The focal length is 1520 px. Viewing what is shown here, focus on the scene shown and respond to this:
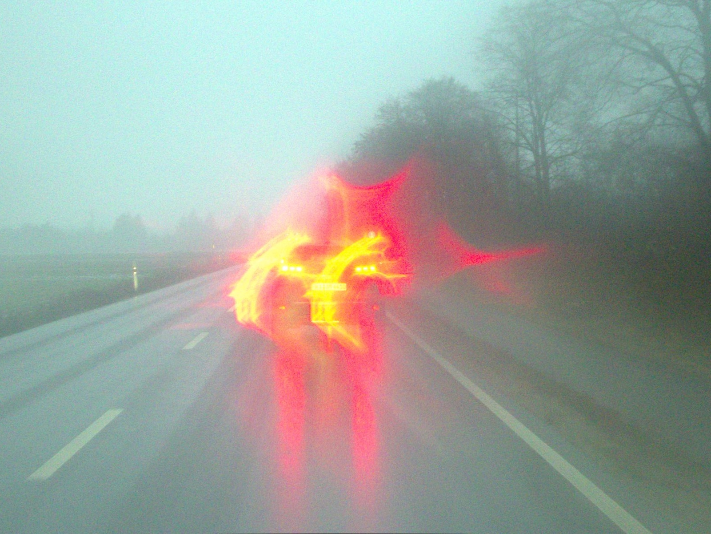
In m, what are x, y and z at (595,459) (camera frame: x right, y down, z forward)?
(1.79, 1.42, 11.39)

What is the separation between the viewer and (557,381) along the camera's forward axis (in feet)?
60.2

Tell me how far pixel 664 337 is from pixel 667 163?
10.6 ft

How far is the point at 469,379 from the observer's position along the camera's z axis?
56.5ft

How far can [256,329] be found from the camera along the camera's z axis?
870 inches

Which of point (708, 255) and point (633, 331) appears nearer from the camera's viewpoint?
point (708, 255)

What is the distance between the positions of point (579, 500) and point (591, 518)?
1.19 meters

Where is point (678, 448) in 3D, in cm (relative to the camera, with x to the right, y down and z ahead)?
(248, 138, 1172)

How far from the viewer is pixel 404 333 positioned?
22.2 metres

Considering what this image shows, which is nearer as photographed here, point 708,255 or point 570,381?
point 570,381

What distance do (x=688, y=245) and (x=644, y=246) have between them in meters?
2.59

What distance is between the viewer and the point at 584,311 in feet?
118

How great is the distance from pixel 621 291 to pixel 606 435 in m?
20.1

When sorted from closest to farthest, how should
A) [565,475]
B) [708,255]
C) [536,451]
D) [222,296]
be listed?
1. [565,475]
2. [536,451]
3. [222,296]
4. [708,255]

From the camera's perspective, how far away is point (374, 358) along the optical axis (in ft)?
72.7

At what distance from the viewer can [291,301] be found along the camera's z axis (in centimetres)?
2211

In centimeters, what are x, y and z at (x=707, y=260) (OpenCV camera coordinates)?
(613, -10, 2658)

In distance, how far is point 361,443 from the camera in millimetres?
22129

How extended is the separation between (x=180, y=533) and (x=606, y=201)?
1064 inches

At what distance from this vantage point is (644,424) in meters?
14.1

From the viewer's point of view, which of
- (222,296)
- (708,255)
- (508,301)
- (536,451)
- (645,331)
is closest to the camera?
(536,451)

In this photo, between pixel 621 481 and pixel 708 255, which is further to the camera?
pixel 708 255

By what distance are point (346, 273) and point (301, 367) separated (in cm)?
150
